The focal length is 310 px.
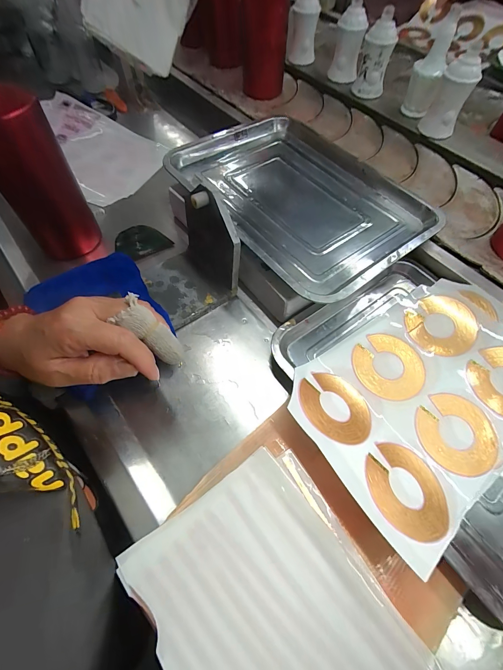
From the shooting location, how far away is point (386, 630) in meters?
0.242

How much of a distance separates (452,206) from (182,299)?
442 mm

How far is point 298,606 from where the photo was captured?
248 millimetres

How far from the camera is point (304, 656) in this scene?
23.4 cm

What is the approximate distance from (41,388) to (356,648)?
0.353 m

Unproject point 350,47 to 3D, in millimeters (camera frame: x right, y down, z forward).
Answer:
(195, -566, 602)

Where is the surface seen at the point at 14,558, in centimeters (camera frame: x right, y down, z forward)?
(-12.6, 11.9, 16.3)

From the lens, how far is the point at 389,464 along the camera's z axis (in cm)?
29.4

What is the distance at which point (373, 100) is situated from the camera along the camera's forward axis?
2.041ft

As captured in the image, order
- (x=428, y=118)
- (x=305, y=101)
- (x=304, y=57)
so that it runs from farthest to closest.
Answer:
(x=304, y=57), (x=305, y=101), (x=428, y=118)

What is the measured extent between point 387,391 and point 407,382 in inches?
1.11

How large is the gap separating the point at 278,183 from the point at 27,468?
1.549ft

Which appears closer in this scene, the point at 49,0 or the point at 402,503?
the point at 402,503

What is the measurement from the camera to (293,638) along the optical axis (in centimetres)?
23.9

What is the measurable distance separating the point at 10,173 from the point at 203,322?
26.8 centimetres

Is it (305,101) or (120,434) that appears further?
(305,101)

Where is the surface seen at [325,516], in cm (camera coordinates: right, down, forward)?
(6.8, 16.7, 28.1)

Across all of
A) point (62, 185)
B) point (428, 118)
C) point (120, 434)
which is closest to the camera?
point (120, 434)

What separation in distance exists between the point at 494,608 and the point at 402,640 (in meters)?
0.077

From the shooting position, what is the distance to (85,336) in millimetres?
219

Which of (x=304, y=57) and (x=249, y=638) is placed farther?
(x=304, y=57)

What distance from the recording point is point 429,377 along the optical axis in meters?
0.359

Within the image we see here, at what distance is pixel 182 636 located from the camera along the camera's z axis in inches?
9.18
